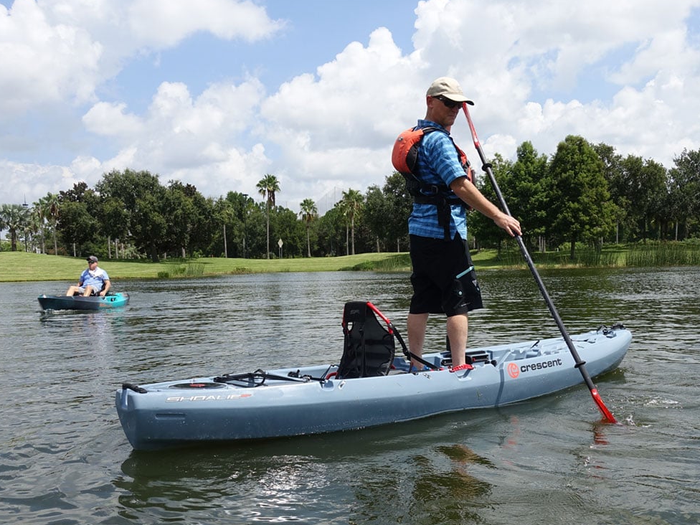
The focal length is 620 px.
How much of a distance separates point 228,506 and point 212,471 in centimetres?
73

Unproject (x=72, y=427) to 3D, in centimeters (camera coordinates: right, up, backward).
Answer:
(-273, -162, -612)

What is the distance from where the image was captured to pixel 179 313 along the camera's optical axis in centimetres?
1874

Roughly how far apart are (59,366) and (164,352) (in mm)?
1745

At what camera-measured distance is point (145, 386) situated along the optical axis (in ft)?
17.8

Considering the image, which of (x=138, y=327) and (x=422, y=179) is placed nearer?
(x=422, y=179)

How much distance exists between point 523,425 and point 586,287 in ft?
66.1

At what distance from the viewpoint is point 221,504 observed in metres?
4.18

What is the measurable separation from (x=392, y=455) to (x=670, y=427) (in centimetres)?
254

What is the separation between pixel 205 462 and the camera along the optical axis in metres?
5.01

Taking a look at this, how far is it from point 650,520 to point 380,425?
8.49ft

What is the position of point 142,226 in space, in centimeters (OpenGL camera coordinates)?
(-2468, 430, -7397)

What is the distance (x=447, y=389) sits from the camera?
6.00m

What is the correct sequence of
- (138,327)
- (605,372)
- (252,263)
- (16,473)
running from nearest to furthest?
(16,473) → (605,372) → (138,327) → (252,263)

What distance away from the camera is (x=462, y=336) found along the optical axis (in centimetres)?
607

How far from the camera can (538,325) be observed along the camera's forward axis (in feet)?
42.9

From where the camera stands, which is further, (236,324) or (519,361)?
(236,324)

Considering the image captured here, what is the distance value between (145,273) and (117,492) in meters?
53.5

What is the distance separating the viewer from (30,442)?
565 cm

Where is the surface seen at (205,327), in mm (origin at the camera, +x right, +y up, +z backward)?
(-3441, -1546, -14809)

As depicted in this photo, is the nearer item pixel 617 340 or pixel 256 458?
pixel 256 458

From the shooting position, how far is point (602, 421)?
580 centimetres

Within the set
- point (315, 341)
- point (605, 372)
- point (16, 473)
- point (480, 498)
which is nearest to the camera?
point (480, 498)
